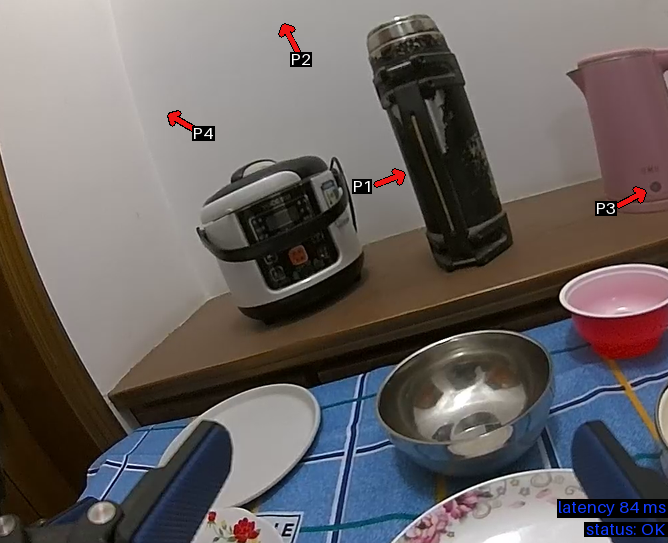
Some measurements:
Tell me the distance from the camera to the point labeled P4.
84.0 centimeters
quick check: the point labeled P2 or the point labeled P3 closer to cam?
the point labeled P3
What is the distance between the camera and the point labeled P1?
78.3 centimeters
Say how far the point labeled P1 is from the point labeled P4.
54.2 centimeters
